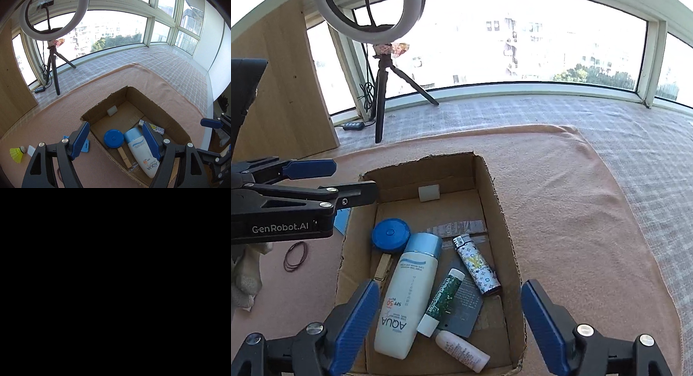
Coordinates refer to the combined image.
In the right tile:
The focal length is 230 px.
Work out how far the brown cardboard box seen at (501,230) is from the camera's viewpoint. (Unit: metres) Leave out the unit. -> 0.237
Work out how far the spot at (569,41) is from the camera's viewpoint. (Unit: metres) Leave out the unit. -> 0.517
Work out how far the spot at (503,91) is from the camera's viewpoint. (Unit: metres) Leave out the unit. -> 0.590
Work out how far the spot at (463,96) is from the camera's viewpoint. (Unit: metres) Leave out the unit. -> 0.591
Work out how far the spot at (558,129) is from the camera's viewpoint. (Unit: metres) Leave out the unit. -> 0.449
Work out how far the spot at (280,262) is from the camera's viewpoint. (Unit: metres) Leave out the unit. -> 0.285
